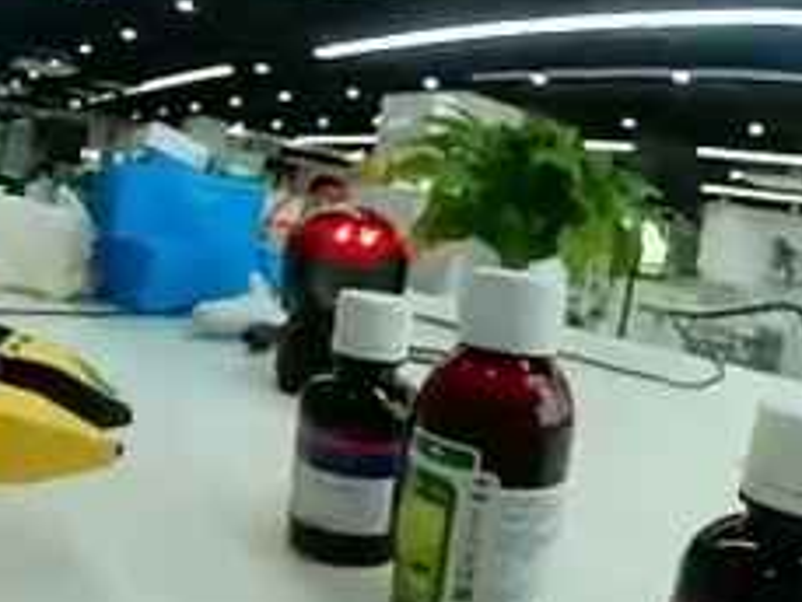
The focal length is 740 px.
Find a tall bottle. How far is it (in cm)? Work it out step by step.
Location: (492, 425)
Edge pixels: (409, 448), (565, 472)
Apparent size = sqrt((565 - 409)**2 + (472 - 448)**2) = 158 px
Real size ~ 4.5 cm
Distance from the camera = focal length * real size / apparent size = 740 * 4.5 / 158 = 21.1 cm
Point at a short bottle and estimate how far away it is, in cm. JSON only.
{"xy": [772, 586], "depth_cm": 14.3}
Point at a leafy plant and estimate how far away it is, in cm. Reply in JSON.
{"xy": [523, 190], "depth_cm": 92.6}
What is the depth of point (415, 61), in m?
5.232
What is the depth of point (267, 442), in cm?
38.9
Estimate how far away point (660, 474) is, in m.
0.453
